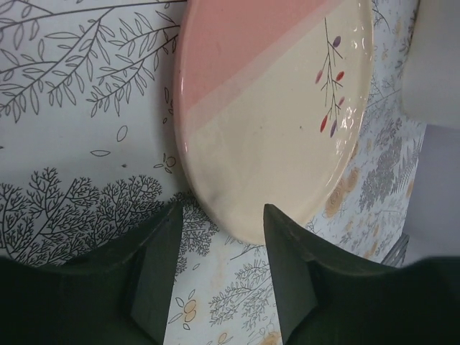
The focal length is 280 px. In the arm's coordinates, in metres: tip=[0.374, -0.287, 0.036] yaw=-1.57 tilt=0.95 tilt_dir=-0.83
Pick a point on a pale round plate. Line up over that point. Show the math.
Pale round plate: pixel (274, 73)
Going straight down, the gripper lands at: (206, 202)
Offset right in the image ≈ 0.056 m
Offset up in the image ≈ 0.070 m
Image right, in the arm's axes = (cos(yaw), sin(yaw)) = (cos(-1.57), sin(-1.57)) = (0.001, -1.000)
Image up, in the arm's axes = (-sin(yaw), cos(yaw)) = (1.000, 0.001)
Move = offset right · image right + offset up · image up = 0.056 · (0.001, -1.000) + 0.070 · (1.000, 0.001) = (0.070, -0.056) m
Goal = tip + move = (0.374, -0.287) + (0.070, -0.056) = (0.444, -0.343) m
Distance to move = √(0.070² + (-0.056)²) = 0.090 m
Lined up already (within 0.02 m)? 0.090 ≥ 0.02, so no
